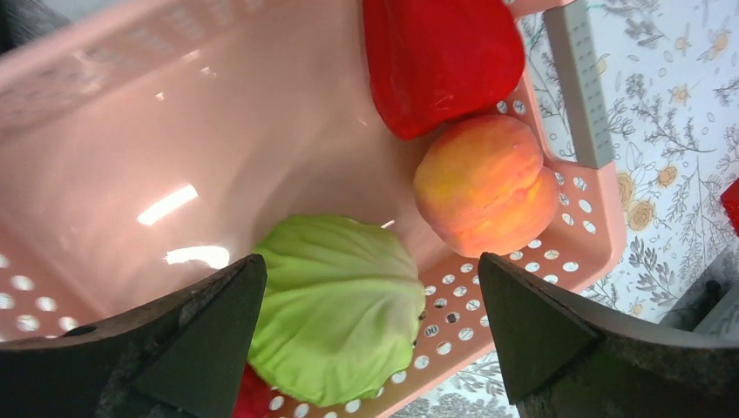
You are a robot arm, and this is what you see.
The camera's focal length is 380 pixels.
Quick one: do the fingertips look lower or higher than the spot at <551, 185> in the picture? lower
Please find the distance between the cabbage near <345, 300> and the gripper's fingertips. around 3.1 cm
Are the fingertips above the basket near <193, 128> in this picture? no
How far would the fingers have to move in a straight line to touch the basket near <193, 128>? around 12.7 cm
